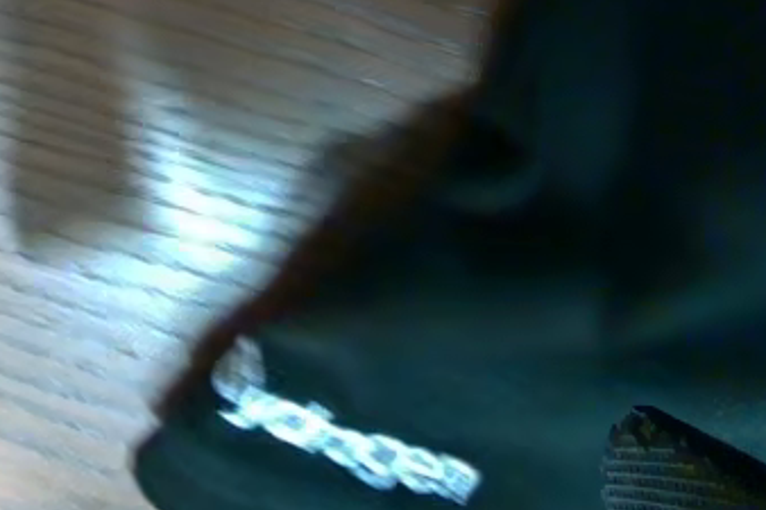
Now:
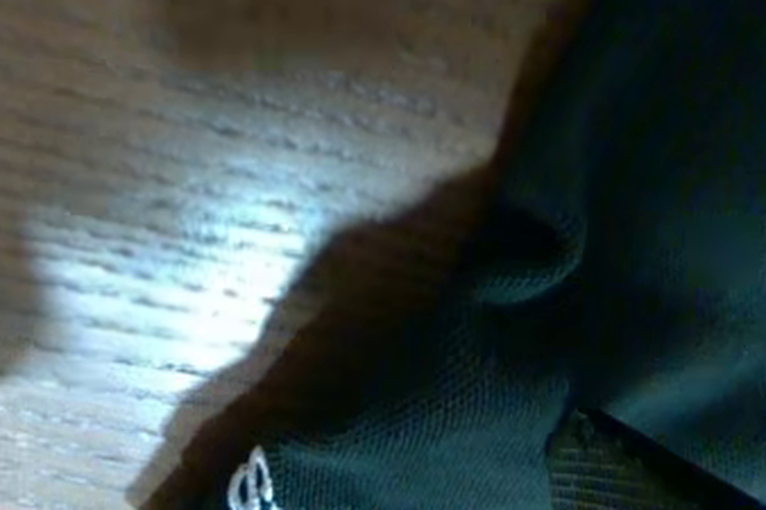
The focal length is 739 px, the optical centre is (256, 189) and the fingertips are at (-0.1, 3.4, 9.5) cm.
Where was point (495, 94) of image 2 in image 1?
[472, 21]
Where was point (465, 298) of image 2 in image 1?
[439, 206]
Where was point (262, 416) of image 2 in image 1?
[258, 318]
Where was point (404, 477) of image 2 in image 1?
[382, 377]
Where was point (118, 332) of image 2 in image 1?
[138, 230]
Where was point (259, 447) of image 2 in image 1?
[242, 333]
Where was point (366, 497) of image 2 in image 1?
[345, 393]
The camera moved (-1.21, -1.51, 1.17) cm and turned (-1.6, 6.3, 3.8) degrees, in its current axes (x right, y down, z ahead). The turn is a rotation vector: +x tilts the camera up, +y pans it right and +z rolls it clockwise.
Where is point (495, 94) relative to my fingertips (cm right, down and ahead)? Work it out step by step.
Same point in image 1: (472, 21)
Lens distortion: small
With the camera's turn undone = (472, 21) rotated by (1.6, -6.3, -3.8) degrees = (375, -7)
Disparity in x = 375 − 495 = -120 px
Pixels from centre = 375 − 256 = 119 px
Depth = (focal length × move right − pixels from centre × move ahead) / disparity = (739 × (-1.21) − 119 × 1.17) / (-120) = (-894.19 − 139.23) / (-120) = -1033.42 / (-120) = 8.6 cm
Right of the camera = (x − centre x) × depth / focal length = (495 − 256) × 8.6 / 739 = 2.8 cm
Down from the camera = (y − centre y) × depth / focal length = (94 − 189) × 8.6 / 739 = -1.1 cm
From the fingertips = (right, down, depth) − fingertips = (2.8, -1.1, 8.6) − (-0.1, 3.4, 9.5) = (2.9, -4.5, -0.9) cm
Between the fingers? no
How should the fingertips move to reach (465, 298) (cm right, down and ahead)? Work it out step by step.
Same point in image 1: (439, 206)
Lens distortion: small
With the camera's turn undone = (439, 206) rotated by (1.6, -6.3, -3.8) degrees = (355, 176)
Disparity in y = 176 − 298 = -122 px
Pixels from centre = 176 − 189 = -13 px
Depth = (focal length × move down − pixels from centre × move ahead) / disparity = (739 × (-1.51) − (-13) × 1.17) / (-122) = (-1115.89 − (-15.21)) / (-122) = -1100.68 / (-122) = 9.0 cm
Right of the camera = (x − centre x) × depth / focal length = (465 − 256) × 9.0 / 739 = 2.5 cm
Down from the camera = (y − centre y) × depth / focal length = (298 − 189) × 9.0 / 739 = 1.3 cm
From the fingertips = (right, down, depth) − fingertips = (2.5, 1.3, 9.0) − (-0.1, 3.4, 9.5) = (2.6, -2.1, -0.5) cm
Between the fingers? no
